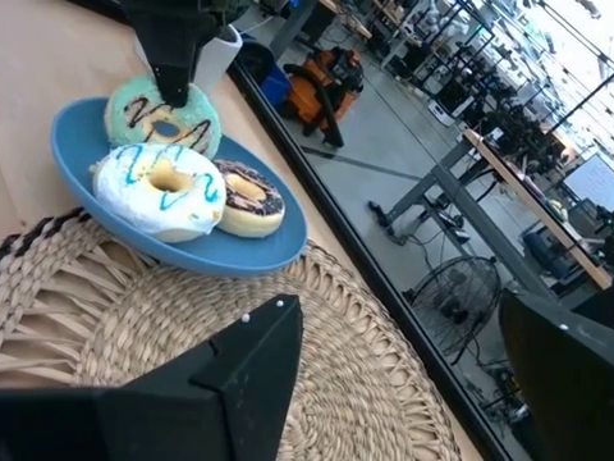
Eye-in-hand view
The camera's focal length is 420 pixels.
how far forward must the claw go to be level with the white donut located at (x=157, y=181)
~176mm
Exercise: find the lateral displacement from the fingertips to the white donut located at (x=157, y=181).
149mm to the left
